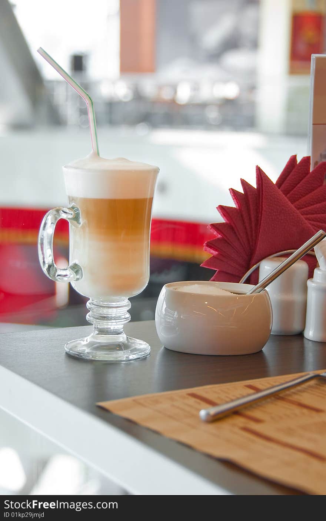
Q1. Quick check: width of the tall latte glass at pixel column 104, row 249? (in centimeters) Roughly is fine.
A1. 8

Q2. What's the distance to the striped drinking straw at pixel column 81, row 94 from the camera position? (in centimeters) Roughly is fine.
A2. 82

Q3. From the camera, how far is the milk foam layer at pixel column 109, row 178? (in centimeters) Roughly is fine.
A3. 77

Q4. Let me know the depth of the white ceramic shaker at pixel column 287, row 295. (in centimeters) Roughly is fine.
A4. 89

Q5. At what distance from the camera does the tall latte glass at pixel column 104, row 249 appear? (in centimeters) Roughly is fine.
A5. 79

